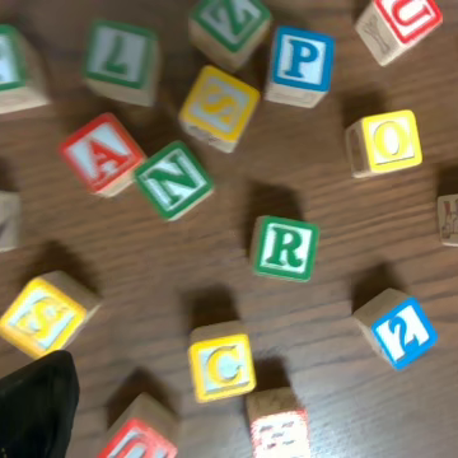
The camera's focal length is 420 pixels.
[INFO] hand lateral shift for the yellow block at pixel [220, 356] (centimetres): 2.5 to the left
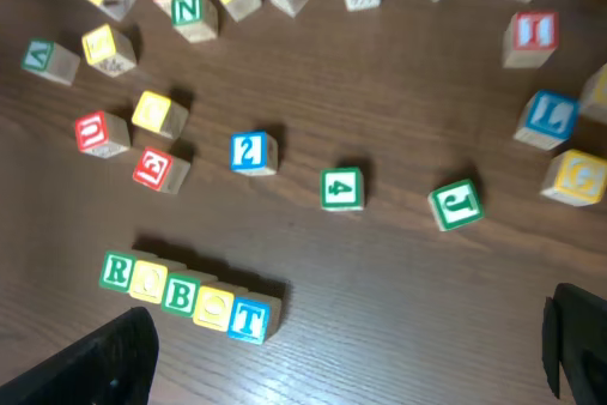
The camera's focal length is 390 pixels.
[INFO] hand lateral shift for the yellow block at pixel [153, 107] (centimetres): 16.1 to the left
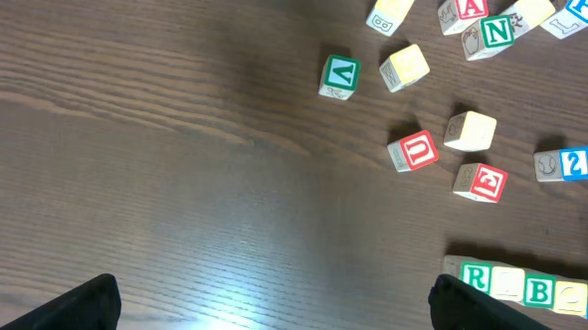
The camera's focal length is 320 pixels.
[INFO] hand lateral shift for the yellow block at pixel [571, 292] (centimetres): 27.8 to the right
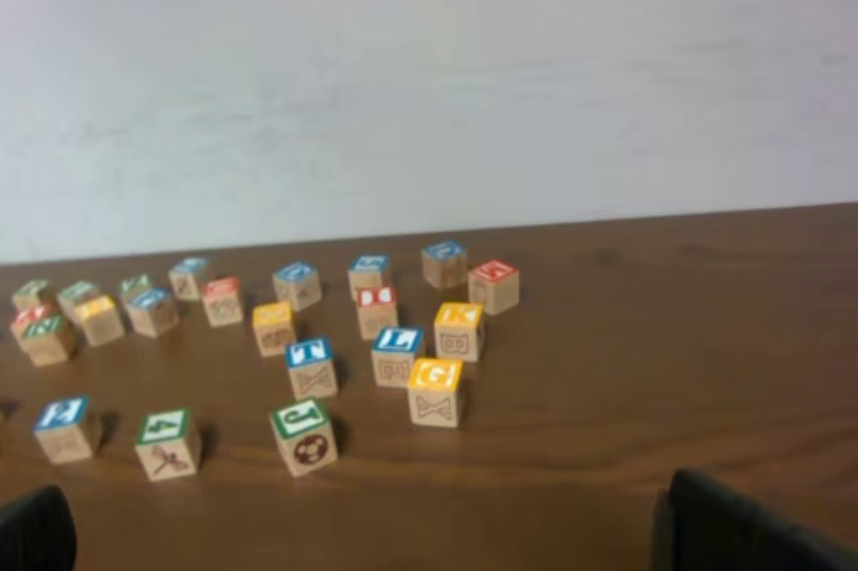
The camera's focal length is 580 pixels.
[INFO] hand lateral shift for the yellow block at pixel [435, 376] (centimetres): 4.7 to the right
